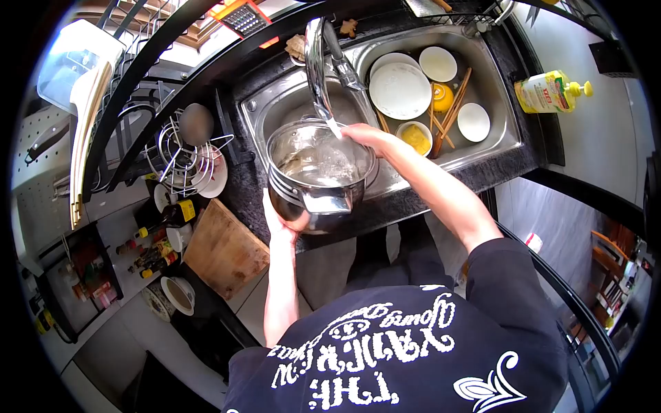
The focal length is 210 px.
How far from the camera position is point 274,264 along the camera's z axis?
0.461 metres

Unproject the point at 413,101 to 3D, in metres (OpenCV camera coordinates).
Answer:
(0.245, -0.342, 0.602)

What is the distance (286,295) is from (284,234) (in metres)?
0.142

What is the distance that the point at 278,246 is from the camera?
47.5 cm

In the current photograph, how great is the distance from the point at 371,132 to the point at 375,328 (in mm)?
345

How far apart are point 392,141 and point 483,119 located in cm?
45.2

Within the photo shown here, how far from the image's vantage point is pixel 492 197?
1268 millimetres

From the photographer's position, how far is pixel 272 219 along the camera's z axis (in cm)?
48.0

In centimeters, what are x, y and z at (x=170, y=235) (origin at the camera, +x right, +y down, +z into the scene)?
(-66.1, 11.9, 63.7)

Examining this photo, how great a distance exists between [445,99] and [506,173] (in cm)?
30.9

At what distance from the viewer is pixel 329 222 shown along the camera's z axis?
517mm

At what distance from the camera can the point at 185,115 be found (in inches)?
18.93

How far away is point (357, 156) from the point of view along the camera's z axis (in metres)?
0.511

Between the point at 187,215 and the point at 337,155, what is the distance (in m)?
0.565

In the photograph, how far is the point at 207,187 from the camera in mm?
620

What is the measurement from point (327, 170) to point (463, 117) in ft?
1.571

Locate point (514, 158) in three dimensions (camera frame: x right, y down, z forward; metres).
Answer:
(0.532, -0.144, 0.465)

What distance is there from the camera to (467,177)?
513 millimetres
